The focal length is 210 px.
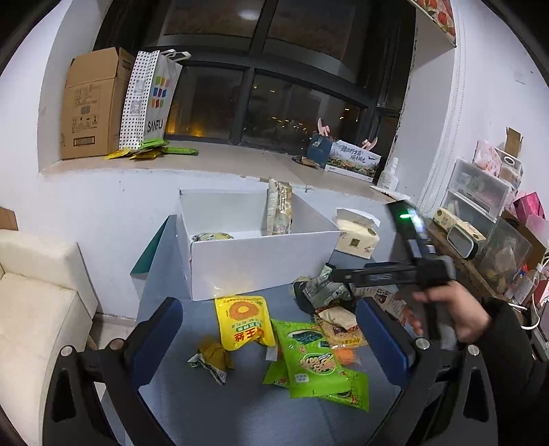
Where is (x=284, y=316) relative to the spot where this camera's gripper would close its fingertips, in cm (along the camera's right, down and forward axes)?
(2.3, 9.9, 21.2)

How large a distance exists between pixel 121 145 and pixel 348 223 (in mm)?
826

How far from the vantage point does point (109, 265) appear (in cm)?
58.0

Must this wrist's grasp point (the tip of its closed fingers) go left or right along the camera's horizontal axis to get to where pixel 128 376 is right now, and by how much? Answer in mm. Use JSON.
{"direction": "left", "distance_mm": 49}

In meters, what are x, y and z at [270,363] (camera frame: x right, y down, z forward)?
(-0.001, 0.177, 0.258)

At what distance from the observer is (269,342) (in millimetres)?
261

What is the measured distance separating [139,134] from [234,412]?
0.838 m

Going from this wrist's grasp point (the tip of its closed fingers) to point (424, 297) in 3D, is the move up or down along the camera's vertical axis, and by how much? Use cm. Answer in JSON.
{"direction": "down", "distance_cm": 3.4}

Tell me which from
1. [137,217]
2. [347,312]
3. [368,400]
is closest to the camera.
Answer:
[368,400]

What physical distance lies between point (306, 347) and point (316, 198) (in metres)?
0.464

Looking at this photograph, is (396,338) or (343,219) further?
(343,219)

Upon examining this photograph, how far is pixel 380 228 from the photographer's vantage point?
752 millimetres

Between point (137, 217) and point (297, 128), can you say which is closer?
point (137, 217)

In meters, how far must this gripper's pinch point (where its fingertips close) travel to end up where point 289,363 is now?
0.142

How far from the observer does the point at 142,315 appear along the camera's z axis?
0.889ft

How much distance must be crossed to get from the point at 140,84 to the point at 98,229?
52.4 cm

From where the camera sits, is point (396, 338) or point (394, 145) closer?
point (396, 338)

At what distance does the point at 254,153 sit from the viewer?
2.818 ft

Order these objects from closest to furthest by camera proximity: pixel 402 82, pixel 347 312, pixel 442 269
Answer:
pixel 442 269
pixel 347 312
pixel 402 82

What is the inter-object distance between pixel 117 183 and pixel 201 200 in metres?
0.280

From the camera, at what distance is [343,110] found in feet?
3.250

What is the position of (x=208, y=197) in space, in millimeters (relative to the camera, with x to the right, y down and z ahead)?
(-138, -88, 448)

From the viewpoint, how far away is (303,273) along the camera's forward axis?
16.45 inches

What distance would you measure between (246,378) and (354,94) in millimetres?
1291

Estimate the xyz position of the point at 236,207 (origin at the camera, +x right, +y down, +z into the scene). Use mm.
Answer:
(-81, -71, 494)

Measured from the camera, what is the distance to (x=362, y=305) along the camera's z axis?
3.97 inches

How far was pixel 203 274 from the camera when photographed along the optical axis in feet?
0.985
